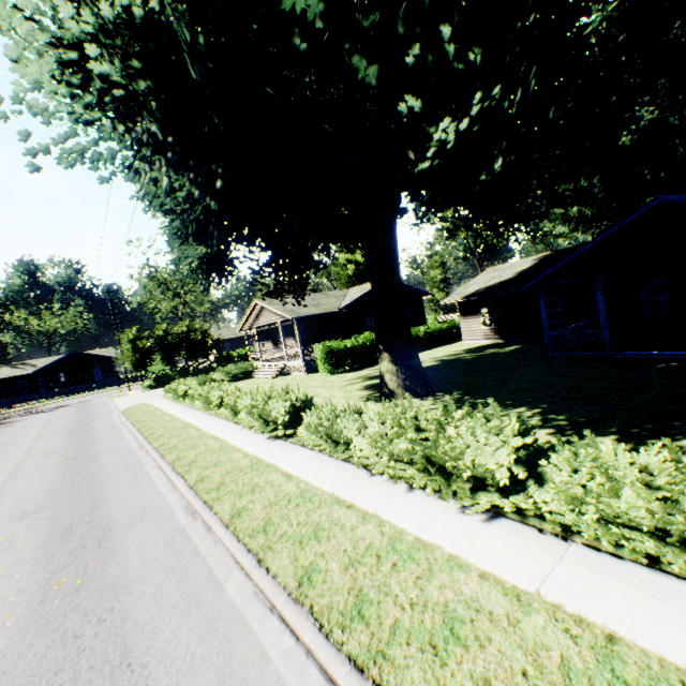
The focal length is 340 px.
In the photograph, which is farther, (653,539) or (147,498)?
(147,498)

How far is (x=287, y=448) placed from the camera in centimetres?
1024

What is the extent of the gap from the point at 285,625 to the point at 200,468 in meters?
6.56

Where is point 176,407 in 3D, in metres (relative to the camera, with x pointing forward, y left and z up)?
(21.48, 10.44, -4.06)

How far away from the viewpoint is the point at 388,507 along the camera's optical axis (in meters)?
6.16

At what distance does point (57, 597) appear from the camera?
5.49 metres

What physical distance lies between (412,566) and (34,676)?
476 cm

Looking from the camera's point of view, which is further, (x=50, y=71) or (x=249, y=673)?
(x=50, y=71)

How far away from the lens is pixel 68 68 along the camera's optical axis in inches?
311

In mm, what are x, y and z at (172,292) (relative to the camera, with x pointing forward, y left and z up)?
(55125, 27476, 8183)

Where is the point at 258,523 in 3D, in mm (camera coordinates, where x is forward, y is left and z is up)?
(6395, 1569, -3367)

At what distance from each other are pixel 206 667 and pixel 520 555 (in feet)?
13.1

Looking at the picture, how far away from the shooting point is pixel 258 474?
8.70 meters

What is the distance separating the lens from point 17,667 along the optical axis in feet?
14.1

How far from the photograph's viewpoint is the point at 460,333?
31.4m

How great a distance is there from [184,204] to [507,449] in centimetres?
1446

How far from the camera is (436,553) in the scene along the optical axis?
189 inches

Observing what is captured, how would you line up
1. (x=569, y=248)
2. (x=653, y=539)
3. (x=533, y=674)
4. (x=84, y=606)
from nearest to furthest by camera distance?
(x=533, y=674)
(x=653, y=539)
(x=84, y=606)
(x=569, y=248)

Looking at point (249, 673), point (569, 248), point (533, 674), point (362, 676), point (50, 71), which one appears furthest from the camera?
point (569, 248)

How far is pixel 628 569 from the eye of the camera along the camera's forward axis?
3.98m

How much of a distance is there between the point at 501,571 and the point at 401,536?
58.2 inches

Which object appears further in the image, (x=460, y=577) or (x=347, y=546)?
(x=347, y=546)

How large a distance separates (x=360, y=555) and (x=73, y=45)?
1203 cm
